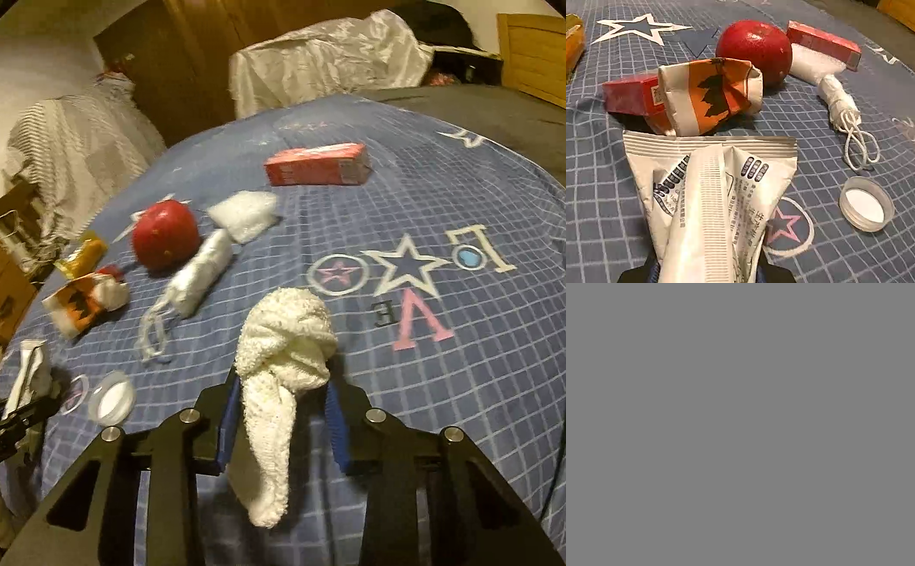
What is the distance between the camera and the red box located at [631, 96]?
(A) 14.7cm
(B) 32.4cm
A
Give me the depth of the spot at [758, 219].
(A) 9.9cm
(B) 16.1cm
A
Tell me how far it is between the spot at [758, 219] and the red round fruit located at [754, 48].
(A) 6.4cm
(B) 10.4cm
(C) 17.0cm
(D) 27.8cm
C
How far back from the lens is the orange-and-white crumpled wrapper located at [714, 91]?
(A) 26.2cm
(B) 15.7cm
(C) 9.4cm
B
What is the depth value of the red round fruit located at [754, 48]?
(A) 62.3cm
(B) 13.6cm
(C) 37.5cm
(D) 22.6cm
D
